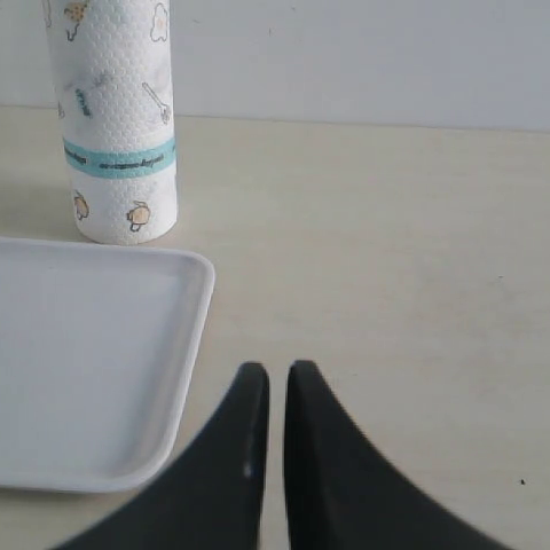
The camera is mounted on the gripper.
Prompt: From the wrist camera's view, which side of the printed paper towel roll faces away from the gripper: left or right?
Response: Left

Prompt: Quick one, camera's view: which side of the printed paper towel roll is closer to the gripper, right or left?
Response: Right

